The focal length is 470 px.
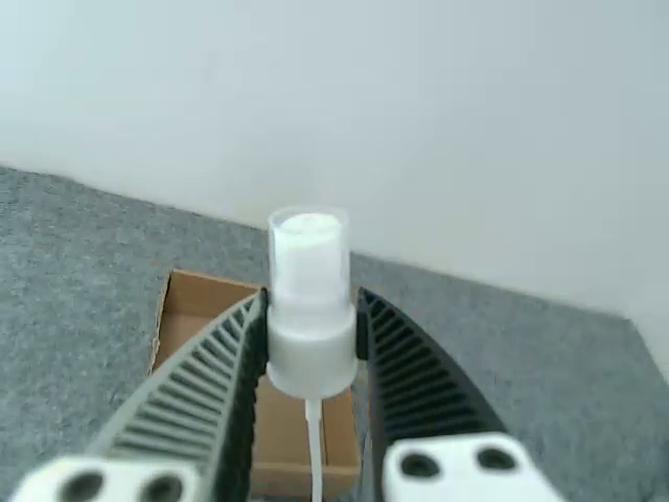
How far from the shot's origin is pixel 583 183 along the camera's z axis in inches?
22.88

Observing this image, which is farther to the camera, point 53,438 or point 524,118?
point 524,118

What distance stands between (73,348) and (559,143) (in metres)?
0.535

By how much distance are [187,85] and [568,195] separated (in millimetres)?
467

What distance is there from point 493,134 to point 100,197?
43.7 cm

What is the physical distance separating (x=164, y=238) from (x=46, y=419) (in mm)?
220

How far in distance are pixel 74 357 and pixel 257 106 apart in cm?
29.3

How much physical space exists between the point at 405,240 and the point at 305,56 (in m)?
0.275

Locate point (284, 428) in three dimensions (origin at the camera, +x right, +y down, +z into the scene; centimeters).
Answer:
(-4.1, 14.8, 40.1)

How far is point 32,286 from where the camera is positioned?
1.362 ft

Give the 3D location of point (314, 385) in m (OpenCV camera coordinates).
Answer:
(-0.005, 0.035, 0.127)

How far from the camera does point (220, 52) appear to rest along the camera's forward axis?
1.480 feet

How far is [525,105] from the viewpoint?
19.79 inches

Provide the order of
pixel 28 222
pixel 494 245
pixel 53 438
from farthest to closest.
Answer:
pixel 494 245
pixel 28 222
pixel 53 438

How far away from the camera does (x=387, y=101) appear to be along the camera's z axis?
0.492 m

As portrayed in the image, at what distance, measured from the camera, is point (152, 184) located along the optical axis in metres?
0.551

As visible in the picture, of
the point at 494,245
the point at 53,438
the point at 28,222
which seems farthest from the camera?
the point at 494,245

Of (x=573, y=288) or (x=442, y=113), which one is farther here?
(x=573, y=288)

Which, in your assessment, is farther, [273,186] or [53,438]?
[273,186]

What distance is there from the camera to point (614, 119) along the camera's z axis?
0.524 m

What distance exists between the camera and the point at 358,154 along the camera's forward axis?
0.538 meters

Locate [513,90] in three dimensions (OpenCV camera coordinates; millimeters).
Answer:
(187, -170, 491)

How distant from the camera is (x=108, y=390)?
1.233 ft
